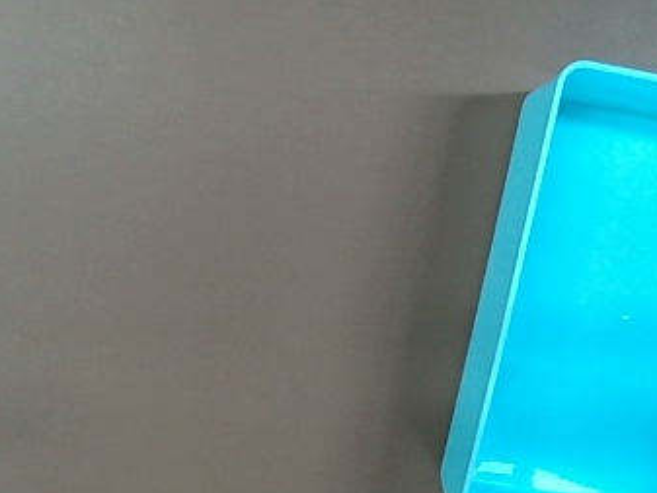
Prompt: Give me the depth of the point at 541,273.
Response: Its depth is about 554 mm.

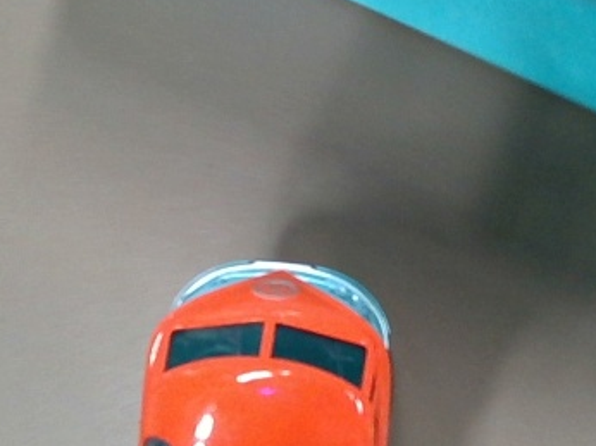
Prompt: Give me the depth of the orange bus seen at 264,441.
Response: Its depth is about 109 mm.

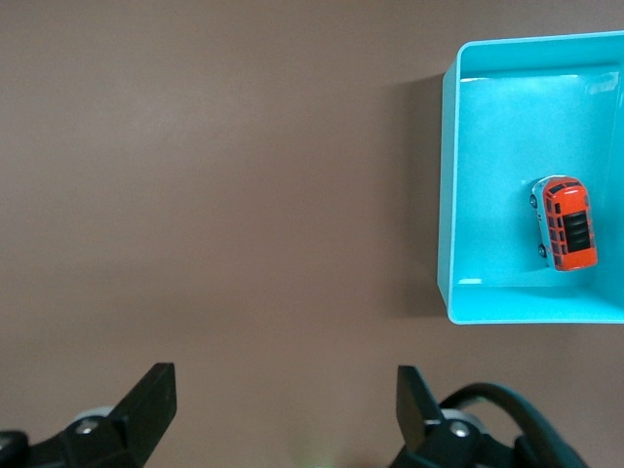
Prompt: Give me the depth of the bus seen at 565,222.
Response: Its depth is about 469 mm.

